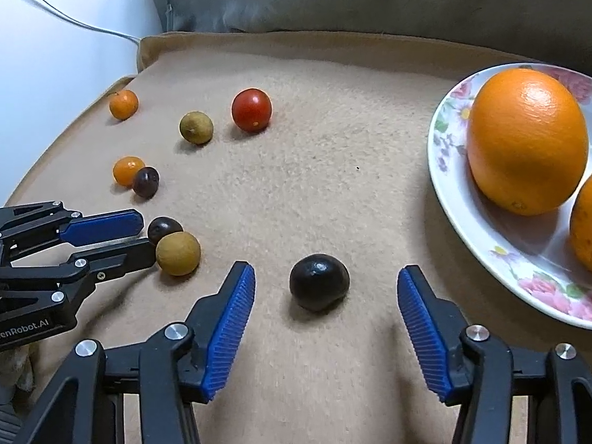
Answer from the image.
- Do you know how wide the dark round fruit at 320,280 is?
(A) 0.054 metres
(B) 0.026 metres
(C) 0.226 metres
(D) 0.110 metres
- B
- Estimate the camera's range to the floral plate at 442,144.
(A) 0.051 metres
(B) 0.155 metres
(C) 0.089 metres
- B
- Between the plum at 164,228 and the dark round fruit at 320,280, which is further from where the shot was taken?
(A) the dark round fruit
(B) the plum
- B
